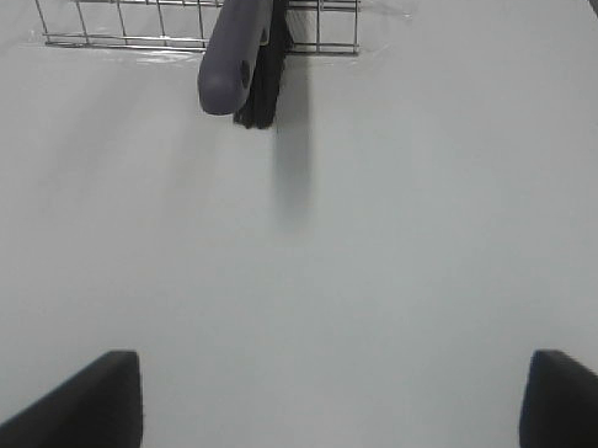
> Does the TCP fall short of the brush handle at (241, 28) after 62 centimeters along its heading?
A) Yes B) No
B
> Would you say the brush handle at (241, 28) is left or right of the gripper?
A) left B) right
A
